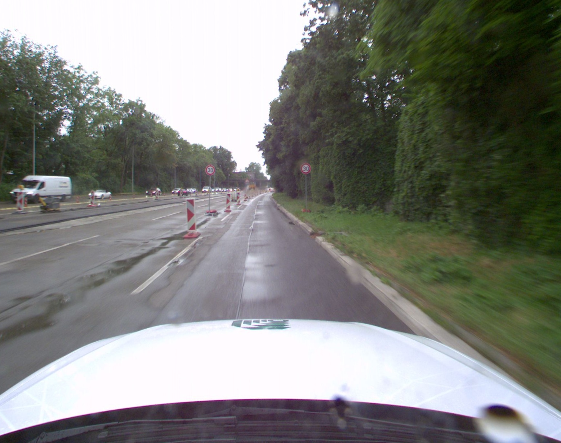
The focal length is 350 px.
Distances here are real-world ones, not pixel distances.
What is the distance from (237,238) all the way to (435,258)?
5.88 meters

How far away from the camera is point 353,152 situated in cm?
1911

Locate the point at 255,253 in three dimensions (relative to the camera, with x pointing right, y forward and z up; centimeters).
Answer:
(-60, 839, -73)

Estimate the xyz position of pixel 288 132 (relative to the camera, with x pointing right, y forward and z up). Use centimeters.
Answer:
(81, 3697, 948)

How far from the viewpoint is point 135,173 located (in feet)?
237

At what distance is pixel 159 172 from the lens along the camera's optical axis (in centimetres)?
7239

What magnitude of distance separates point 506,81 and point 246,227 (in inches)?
379

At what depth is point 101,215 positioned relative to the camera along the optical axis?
19.5m

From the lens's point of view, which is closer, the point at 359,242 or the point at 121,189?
the point at 359,242

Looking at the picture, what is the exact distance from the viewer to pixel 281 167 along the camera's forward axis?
46.5m

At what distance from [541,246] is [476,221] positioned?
1.69 meters

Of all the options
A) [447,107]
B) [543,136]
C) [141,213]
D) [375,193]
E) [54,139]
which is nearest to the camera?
[543,136]

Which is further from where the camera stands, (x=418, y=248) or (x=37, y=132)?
(x=37, y=132)

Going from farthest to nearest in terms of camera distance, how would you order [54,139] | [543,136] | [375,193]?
[54,139], [375,193], [543,136]

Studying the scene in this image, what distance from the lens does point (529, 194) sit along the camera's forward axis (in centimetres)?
661

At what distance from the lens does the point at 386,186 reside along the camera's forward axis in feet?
63.8

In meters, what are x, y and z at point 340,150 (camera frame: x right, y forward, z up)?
(3.57, 20.96, 4.22)

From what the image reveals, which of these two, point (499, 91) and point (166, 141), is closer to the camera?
point (499, 91)

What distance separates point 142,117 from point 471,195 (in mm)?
58188

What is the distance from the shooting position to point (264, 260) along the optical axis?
25.0ft

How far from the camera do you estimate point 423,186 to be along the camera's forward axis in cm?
1147

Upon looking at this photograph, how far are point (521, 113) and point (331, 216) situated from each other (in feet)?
33.4

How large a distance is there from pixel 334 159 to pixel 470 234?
589 inches
